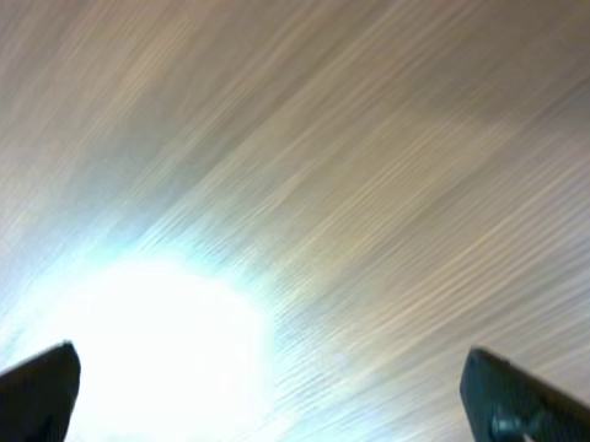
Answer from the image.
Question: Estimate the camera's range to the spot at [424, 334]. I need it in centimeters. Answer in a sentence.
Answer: Seen from the camera, the spot at [424, 334] lies at a depth of 20.2cm.

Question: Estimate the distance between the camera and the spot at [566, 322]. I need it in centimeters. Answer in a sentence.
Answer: From the viewpoint of this photo, the spot at [566, 322] is 18.6cm away.

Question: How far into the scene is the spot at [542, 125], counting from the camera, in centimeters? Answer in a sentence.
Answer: In camera coordinates, the spot at [542, 125] has a depth of 17.6cm.

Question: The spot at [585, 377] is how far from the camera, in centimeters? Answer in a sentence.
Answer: The spot at [585, 377] is at a depth of 18.8cm.

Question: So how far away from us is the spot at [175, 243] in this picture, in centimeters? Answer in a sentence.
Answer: The distance from the camera to the spot at [175, 243] is 22.5cm.

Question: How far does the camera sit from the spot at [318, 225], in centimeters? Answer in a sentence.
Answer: The camera is separated from the spot at [318, 225] by 20.5cm.

